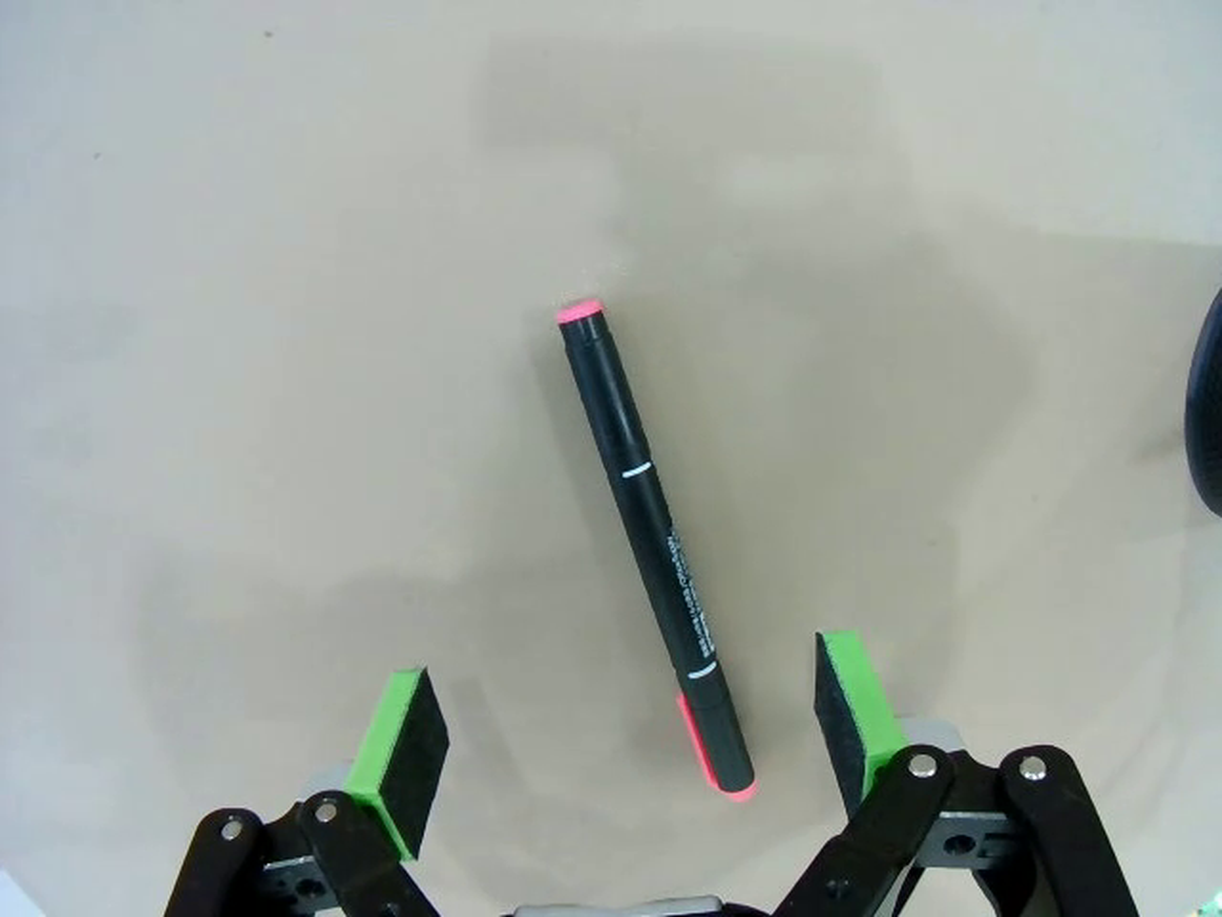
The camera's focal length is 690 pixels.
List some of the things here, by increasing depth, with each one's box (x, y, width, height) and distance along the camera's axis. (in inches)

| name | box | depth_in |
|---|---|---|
| black rounded object | [1186, 292, 36, 224] | 5.1 |
| black marker pen | [558, 300, 198, 500] | 5.4 |

